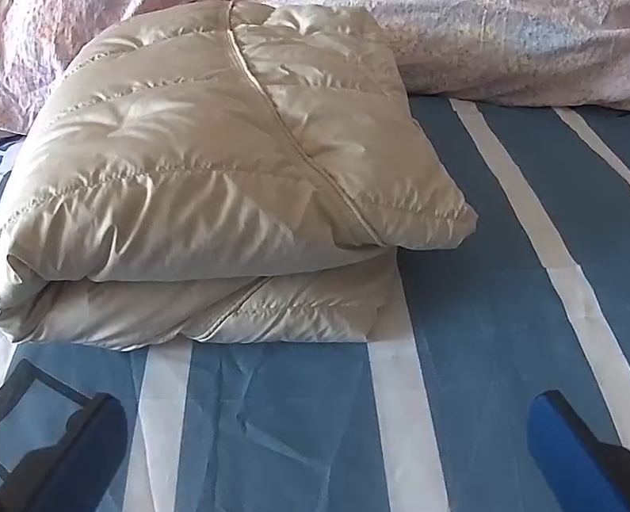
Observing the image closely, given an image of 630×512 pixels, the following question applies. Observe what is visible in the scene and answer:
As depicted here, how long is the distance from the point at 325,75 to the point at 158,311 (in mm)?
177

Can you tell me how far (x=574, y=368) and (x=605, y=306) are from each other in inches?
2.42

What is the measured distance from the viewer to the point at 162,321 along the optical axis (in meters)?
0.256

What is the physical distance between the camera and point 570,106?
20.02 inches

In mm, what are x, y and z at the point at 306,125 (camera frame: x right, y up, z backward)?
(-5, 73, -265)

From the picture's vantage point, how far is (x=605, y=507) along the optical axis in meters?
0.069

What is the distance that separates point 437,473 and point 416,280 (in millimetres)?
134

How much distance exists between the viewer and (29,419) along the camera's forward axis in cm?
24.5

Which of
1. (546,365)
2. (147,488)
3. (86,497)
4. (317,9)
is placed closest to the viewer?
(86,497)

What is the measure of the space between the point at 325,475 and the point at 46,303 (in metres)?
0.176

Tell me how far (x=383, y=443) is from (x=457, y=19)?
418mm

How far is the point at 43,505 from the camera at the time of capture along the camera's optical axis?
6.9cm

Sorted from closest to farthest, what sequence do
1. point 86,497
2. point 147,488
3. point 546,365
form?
point 86,497
point 147,488
point 546,365

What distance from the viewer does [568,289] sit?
0.298m

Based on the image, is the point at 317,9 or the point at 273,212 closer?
the point at 273,212

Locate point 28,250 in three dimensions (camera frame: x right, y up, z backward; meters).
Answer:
(-0.138, 0.003, -0.206)

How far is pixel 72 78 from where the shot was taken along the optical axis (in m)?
0.321

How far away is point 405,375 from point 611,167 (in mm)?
319

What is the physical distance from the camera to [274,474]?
0.728 ft

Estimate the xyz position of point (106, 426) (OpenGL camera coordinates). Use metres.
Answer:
(-0.048, -0.039, -0.100)

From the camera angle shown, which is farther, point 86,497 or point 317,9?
point 317,9

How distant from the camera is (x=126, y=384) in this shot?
10.43 inches

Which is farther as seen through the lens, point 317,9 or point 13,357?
point 317,9
